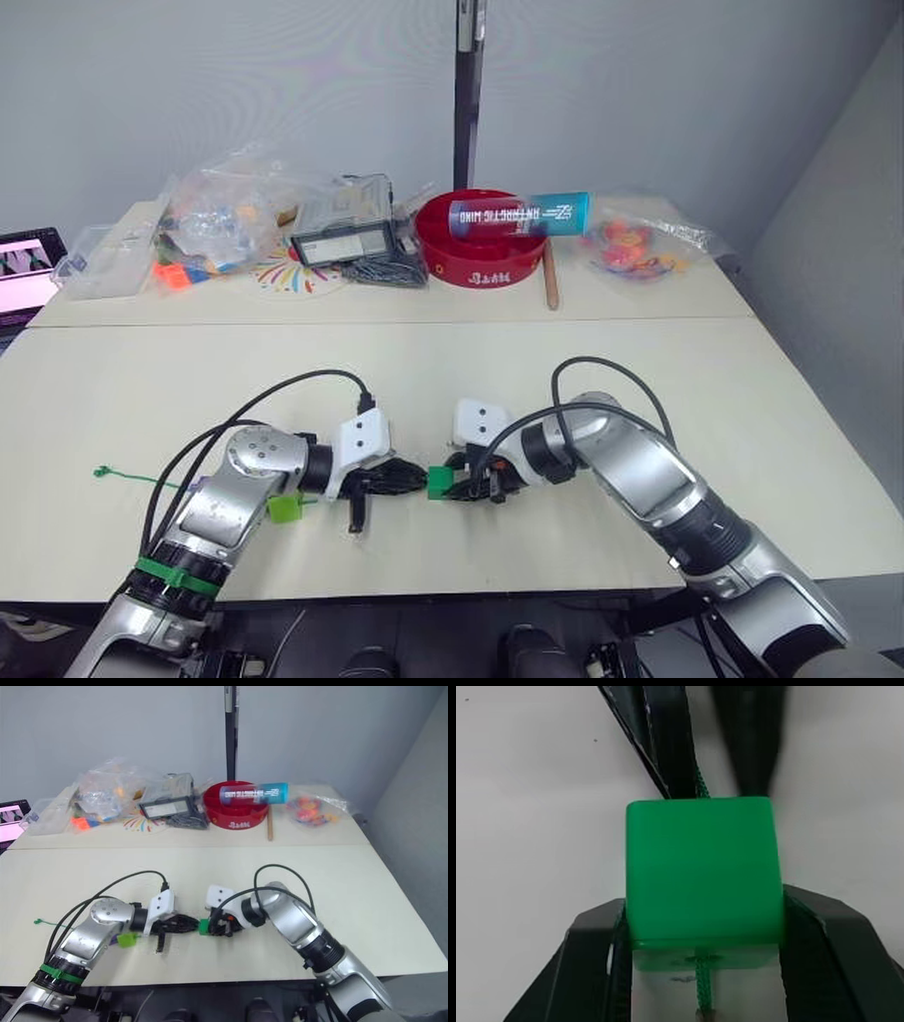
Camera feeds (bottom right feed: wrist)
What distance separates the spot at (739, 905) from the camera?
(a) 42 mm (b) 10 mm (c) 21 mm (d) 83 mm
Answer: d
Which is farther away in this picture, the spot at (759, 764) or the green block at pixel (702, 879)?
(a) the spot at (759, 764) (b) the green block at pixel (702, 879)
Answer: a
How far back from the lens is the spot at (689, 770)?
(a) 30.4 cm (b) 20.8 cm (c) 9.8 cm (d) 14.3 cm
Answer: c
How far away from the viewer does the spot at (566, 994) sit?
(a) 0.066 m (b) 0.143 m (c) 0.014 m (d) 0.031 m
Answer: a
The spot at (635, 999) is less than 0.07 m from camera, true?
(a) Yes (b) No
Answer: b
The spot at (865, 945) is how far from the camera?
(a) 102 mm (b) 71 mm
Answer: b
